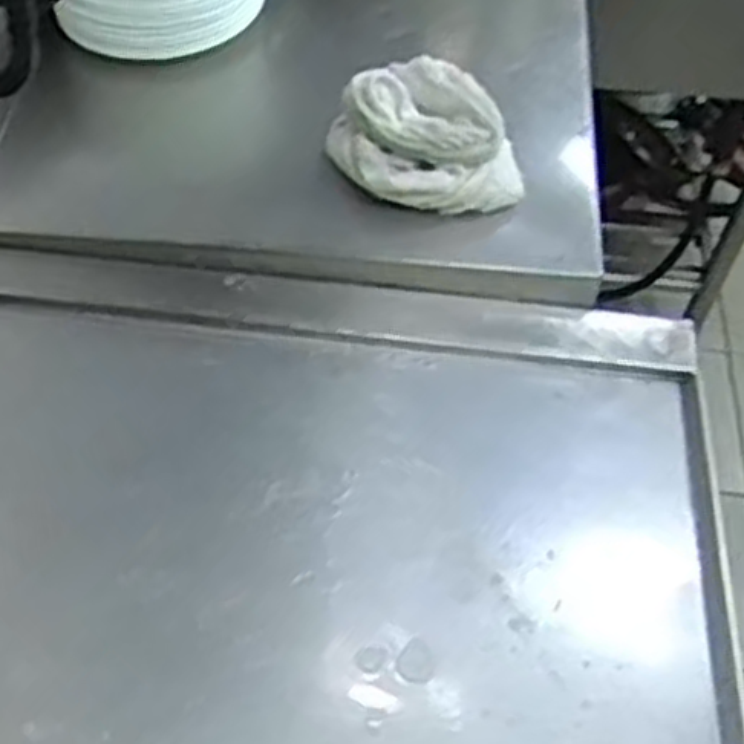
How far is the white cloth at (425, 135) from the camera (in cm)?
82.6
